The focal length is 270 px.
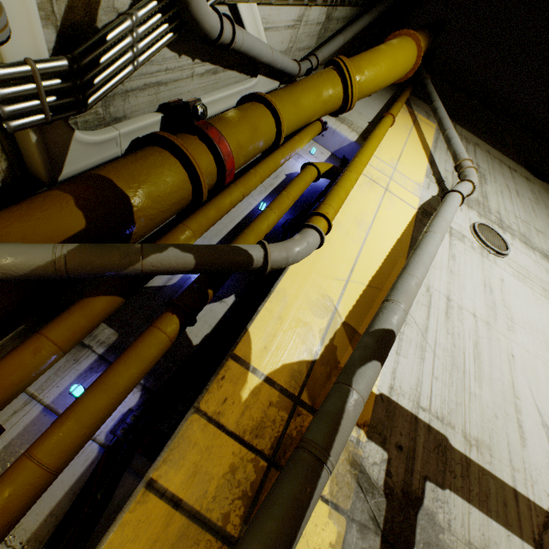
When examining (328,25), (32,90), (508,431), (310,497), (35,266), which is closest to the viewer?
(310,497)

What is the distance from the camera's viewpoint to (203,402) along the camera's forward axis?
1987mm

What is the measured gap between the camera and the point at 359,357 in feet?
6.94

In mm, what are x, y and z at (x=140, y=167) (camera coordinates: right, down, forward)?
(-1307, -1040, 2672)

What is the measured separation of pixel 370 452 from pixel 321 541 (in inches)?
27.7

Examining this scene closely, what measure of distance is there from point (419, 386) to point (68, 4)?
4268 millimetres

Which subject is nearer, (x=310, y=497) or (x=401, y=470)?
(x=310, y=497)

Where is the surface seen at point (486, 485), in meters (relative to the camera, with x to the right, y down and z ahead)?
(1.87, 1.86, 2.42)

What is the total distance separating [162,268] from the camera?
208 cm

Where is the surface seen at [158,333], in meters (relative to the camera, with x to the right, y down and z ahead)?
(-0.92, 0.47, 2.17)

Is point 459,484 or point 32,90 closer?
point 32,90

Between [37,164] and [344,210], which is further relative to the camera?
[344,210]

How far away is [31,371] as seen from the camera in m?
1.81

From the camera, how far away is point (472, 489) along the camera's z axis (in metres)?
2.35

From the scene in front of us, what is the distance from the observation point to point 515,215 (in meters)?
6.44

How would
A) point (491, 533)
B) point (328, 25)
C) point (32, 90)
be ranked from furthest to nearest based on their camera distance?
point (328, 25)
point (491, 533)
point (32, 90)

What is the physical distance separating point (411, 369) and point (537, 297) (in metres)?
3.58

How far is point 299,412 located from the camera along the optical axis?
2193 mm

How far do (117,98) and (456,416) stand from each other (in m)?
4.58

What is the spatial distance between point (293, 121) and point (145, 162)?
314 centimetres

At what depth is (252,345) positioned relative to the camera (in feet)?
7.75

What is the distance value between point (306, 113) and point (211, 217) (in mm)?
3286

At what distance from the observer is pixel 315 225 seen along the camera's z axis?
9.38 ft
